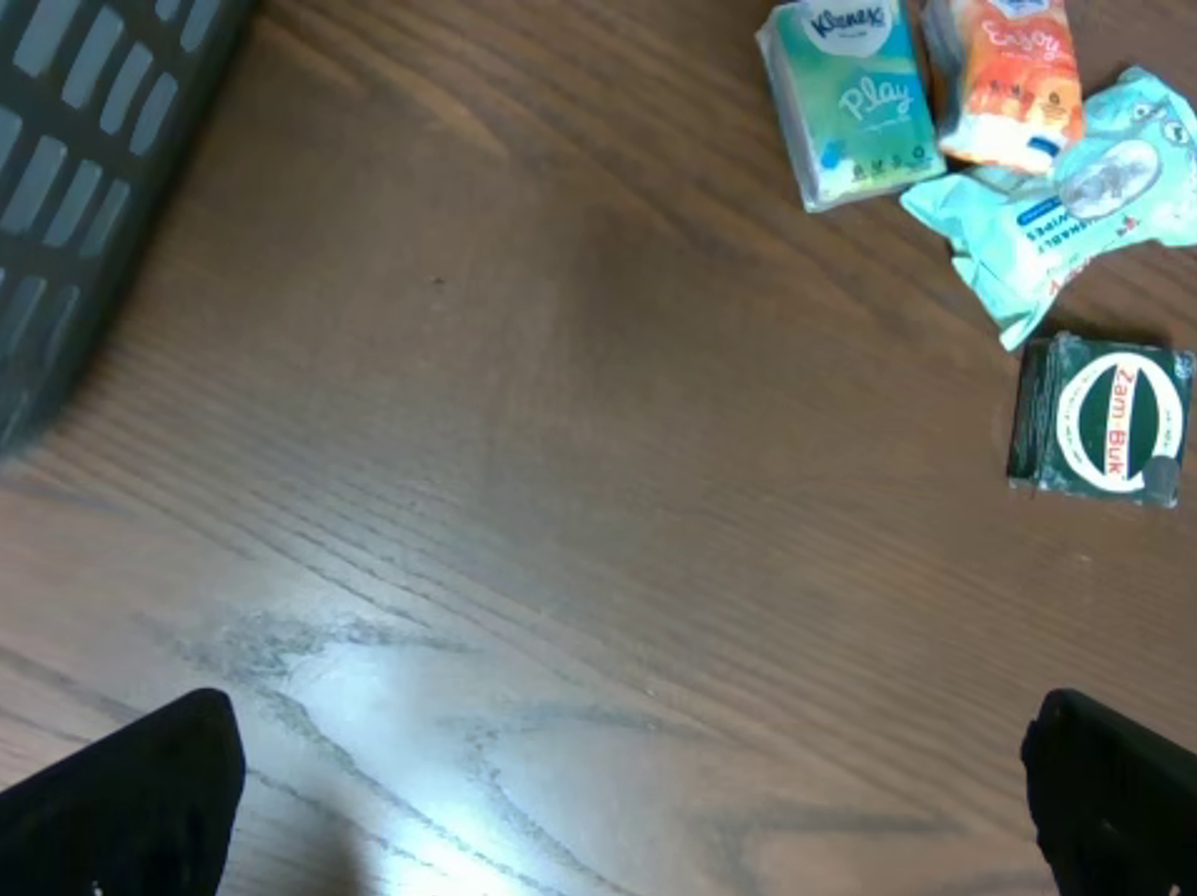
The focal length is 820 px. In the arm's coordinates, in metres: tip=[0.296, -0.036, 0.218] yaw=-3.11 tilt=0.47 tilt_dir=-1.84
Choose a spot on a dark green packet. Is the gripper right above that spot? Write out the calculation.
Dark green packet: pixel (1103, 391)
Spot straight below the gripper: (539, 531)
Gap right in the picture ~ 0.221 m
Gap up in the picture ~ 0.057 m
Picture right, in the arm's axes = (cos(yaw), sin(yaw)) = (cos(-3.11), sin(-3.11)) = (-1.000, -0.032)
Picture up, in the arm's axes = (-sin(yaw), cos(yaw)) = (0.032, -1.000)
Move = gap right * picture right + gap up * picture up = 0.221 * (-1.000, -0.032) + 0.057 * (0.032, -1.000) = (-0.219, -0.064) m
New position = tip + move = (0.296, -0.036) + (-0.219, -0.064) = (0.077, -0.100) m
Distance to move = sqrt((-0.219)**2 + (-0.064)**2) = 0.228 m
Lined up (within 0.02 m)? 0.228 >= 0.02, so no
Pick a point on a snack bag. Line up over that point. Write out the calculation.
Snack bag: pixel (1002, 51)
Spot straight below the gripper: (539, 531)
Gap right in the picture ~ 0.161 m
Gap up in the picture ~ 0.176 m
Picture right, in the arm's axes = (cos(yaw), sin(yaw)) = (cos(-3.11), sin(-3.11)) = (-1.000, -0.032)
Picture up, in the arm's axes = (-sin(yaw), cos(yaw)) = (0.032, -1.000)
Move = gap right * picture right + gap up * picture up = 0.161 * (-1.000, -0.032) + 0.176 * (0.032, -1.000) = (-0.155, -0.181) m
New position = tip + move = (0.296, -0.036) + (-0.155, -0.181) = (0.141, -0.217) m
Distance to move = sqrt((-0.155)**2 + (-0.181)**2) = 0.238 m
Lined up before the move (within 0.02 m)? 0.238 >= 0.02, so no
